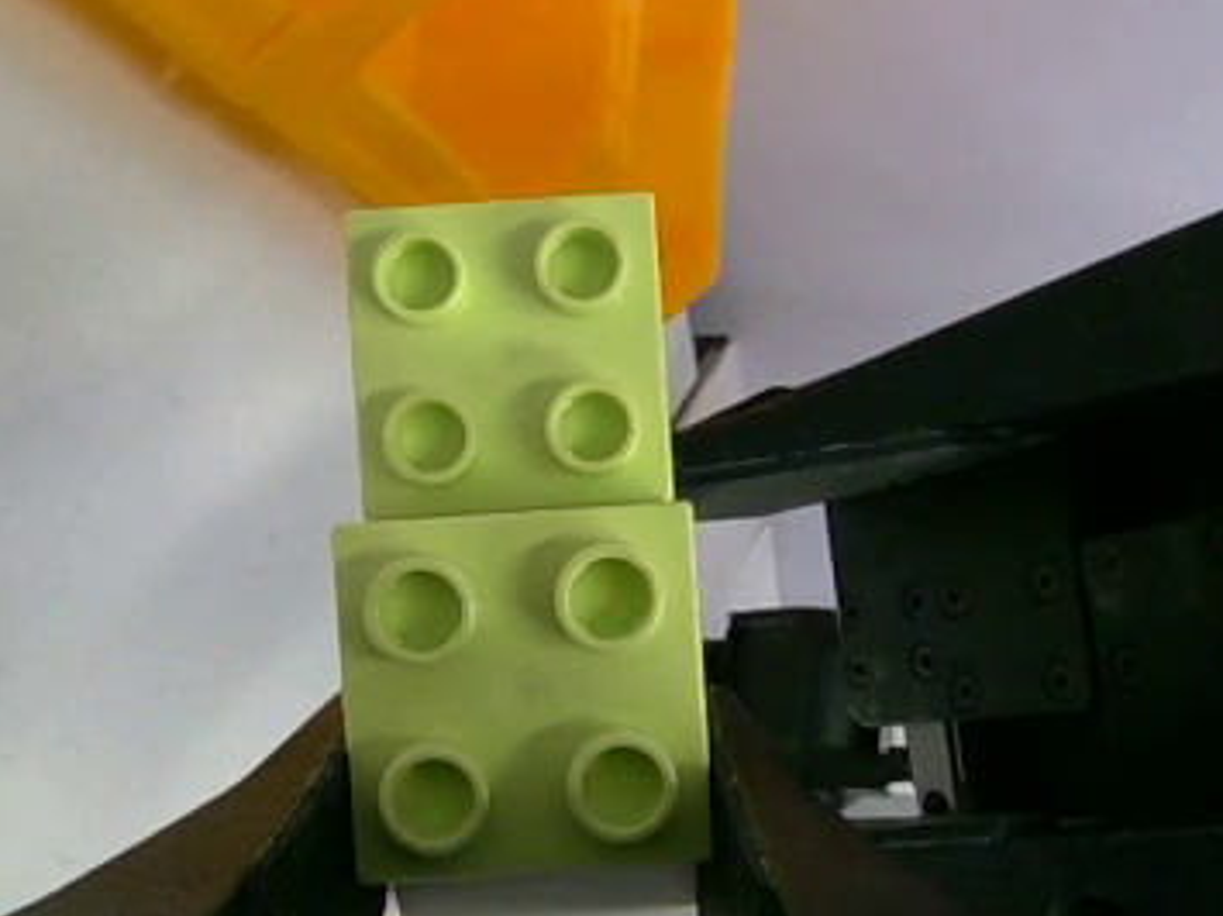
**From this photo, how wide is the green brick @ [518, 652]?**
3.3 cm

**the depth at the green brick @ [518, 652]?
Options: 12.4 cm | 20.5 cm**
12.4 cm

